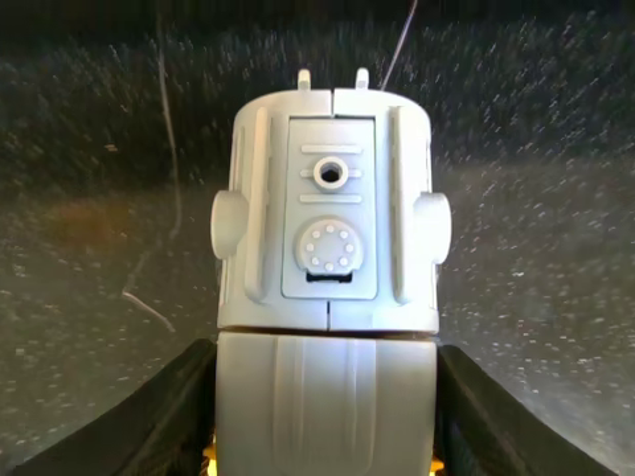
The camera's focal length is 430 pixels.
The grey robot toy near x=328, y=210 has a depth from the camera of eight centimetres.
The camera depth at point x=32, y=107 is seventeen centimetres.
Looking through the camera, point x=32, y=209 is about sixteen centimetres away.
Point x=48, y=206 is at a depth of sixteen centimetres.
The distance from the camera to point x=191, y=101 is eighteen centimetres.
In this image, the depth of point x=330, y=302 is roughly eight centimetres.
